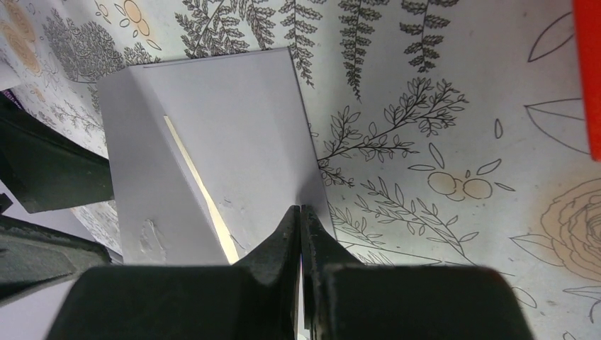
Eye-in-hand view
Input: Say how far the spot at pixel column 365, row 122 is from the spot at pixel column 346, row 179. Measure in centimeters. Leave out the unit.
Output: 2.9
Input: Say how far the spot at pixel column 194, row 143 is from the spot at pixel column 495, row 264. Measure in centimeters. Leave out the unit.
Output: 15.1
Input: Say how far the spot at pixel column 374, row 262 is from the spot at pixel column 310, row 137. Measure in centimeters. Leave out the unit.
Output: 7.0
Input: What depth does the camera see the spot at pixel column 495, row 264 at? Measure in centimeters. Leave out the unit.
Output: 10.9
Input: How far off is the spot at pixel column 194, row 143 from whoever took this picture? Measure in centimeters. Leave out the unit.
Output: 17.0
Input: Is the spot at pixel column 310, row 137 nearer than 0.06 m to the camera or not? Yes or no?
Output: No.
